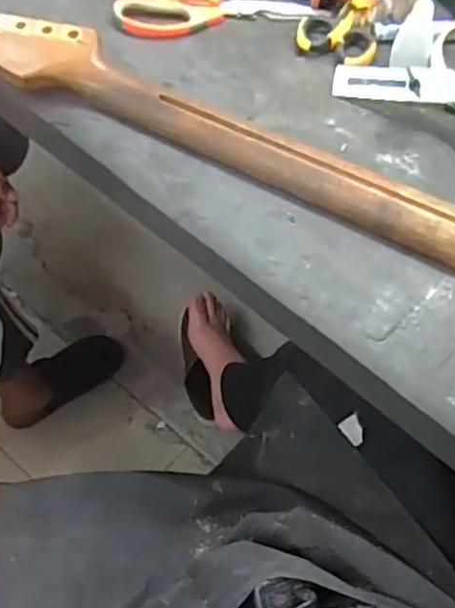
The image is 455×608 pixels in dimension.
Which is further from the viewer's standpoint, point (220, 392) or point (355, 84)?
point (220, 392)

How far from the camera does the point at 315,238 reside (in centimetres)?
52.5

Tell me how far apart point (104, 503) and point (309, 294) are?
33.4 cm

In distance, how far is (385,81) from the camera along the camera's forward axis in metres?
0.601

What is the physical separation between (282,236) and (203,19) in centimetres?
26.0

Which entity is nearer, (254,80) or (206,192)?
(206,192)

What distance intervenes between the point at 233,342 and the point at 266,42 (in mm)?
572

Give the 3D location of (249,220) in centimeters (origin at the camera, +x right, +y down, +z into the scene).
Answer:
(1.9, -6.3, 53.6)

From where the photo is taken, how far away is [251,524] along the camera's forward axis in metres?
0.561

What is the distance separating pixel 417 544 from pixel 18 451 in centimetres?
89.2

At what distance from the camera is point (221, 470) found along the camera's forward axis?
71.5 centimetres

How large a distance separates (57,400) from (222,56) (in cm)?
78.0

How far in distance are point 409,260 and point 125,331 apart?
90.7 centimetres

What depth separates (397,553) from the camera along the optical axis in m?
0.496

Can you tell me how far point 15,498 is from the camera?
644mm

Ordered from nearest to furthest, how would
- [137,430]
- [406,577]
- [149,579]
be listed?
[406,577]
[149,579]
[137,430]

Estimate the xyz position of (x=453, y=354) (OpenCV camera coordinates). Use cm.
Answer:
(17.3, 4.1, 46.4)

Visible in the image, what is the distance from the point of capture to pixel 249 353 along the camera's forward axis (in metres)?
1.098

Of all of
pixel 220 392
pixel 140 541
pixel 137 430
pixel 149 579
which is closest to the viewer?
pixel 149 579

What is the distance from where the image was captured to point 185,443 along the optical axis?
3.991ft

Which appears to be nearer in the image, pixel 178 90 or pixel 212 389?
pixel 178 90

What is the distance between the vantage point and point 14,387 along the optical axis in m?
1.159

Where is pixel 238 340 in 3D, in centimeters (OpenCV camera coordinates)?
(2.0, 7.3, 112.2)
